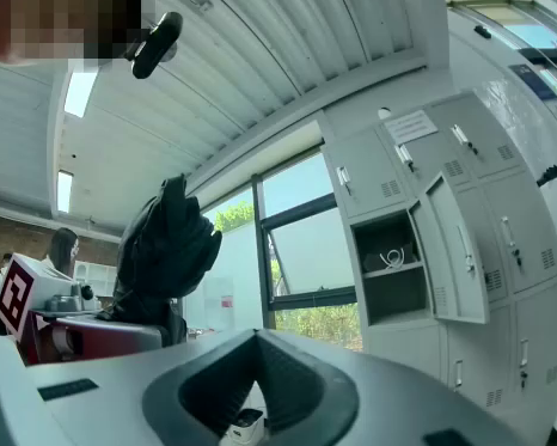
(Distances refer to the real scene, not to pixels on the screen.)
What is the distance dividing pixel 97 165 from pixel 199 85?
74.97 inches

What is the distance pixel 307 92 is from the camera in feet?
5.473

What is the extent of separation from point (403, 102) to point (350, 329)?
1989mm

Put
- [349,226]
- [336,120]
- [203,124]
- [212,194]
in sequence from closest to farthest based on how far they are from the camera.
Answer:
[349,226], [336,120], [203,124], [212,194]

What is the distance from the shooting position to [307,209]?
1.751 metres

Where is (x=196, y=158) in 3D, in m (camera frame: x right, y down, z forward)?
(-1.092, -0.896, 2.249)

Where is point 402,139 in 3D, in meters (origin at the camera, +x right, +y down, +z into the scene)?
(0.578, -0.392, 0.736)

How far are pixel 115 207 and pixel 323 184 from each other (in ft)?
12.145

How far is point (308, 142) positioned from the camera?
192.5cm

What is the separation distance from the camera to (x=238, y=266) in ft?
6.810

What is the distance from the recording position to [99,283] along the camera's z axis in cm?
254.8

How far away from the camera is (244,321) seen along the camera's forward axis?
1806 millimetres

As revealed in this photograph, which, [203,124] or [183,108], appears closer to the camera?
[183,108]

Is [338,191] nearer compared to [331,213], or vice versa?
[338,191]

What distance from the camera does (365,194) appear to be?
769 millimetres

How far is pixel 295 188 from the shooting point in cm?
198.1

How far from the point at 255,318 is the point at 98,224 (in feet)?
13.520

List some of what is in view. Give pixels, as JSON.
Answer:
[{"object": "open locker", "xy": [395, 275]}]
